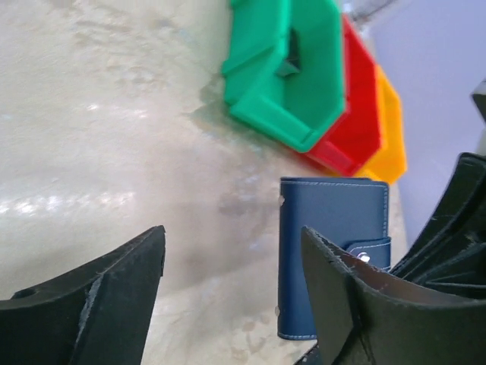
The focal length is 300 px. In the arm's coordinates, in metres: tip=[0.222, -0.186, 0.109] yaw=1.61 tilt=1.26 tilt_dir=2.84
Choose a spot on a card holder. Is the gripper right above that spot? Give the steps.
Card holder: pixel (346, 209)
Going straight down, the gripper lands at: (137, 243)
Offset right in the image ≈ 0.080 m
Offset up in the image ≈ 0.021 m
Image right, in the arm's axes = (cos(yaw), sin(yaw)) = (cos(1.61), sin(1.61)) = (-0.039, 0.999)
Image up, in the arm's axes = (-sin(yaw), cos(yaw)) = (-0.999, -0.039)
Move = offset right · image right + offset up · image up = 0.080 · (-0.039, 0.999) + 0.021 · (-0.999, -0.039) = (-0.024, 0.079) m
New position = tip + move = (0.222, -0.186) + (-0.024, 0.079) = (0.198, -0.107) m
Length of the move = √((-0.024)² + 0.079²) = 0.083 m
Lined up (within 0.02 m)? 0.083 ≥ 0.02, so no
